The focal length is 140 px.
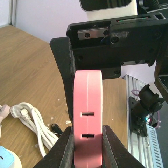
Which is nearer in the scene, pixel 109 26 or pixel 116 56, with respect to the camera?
pixel 109 26

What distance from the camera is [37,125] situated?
13.60 inches

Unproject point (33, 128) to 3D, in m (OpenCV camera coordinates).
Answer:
(-0.131, 0.114, 0.355)

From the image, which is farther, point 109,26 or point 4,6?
point 4,6

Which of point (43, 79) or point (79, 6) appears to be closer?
point (43, 79)

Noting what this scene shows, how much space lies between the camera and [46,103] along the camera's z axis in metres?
0.451

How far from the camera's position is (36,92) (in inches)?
18.55

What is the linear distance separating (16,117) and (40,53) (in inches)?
14.95

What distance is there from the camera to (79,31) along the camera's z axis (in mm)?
144

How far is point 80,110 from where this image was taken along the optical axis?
7.8cm

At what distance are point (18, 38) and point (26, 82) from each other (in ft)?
1.041

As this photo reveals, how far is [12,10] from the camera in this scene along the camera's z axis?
75.0 cm

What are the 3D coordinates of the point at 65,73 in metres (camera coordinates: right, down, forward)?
(-0.015, -0.009, 0.115)

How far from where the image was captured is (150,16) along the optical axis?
0.133 meters

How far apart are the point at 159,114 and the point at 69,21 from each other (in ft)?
2.116

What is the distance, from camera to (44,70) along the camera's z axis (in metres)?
0.571

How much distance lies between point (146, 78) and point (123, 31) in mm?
767
